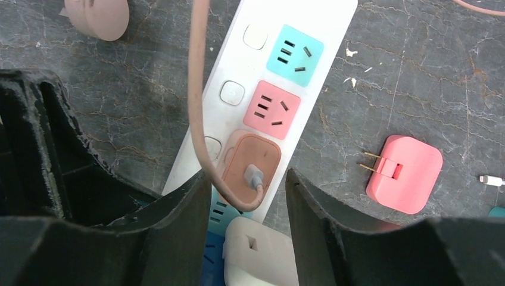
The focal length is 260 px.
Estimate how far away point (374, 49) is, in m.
0.224
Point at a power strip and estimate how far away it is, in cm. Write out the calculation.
Position in the image: (286, 33)
Edge pixels: (212, 70), (310, 112)
Size in the image = √((310 - 212)² + (112 - 70)²) = 107 px
True size ≈ 7.7 cm
Depth = focal length · true size / size in the image = 260 · 7.7 / 107 = 18.7 cm
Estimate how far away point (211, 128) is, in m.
0.180
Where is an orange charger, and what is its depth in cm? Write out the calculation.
Position in the image: (405, 170)
Edge pixels: (383, 205), (412, 138)
Size in the image = √((412 - 383)² + (205 - 138)²) = 73 px
True size ≈ 6.4 cm
Depth = focal length · true size / size in the image = 260 · 6.4 / 73 = 22.8 cm
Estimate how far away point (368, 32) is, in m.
0.221
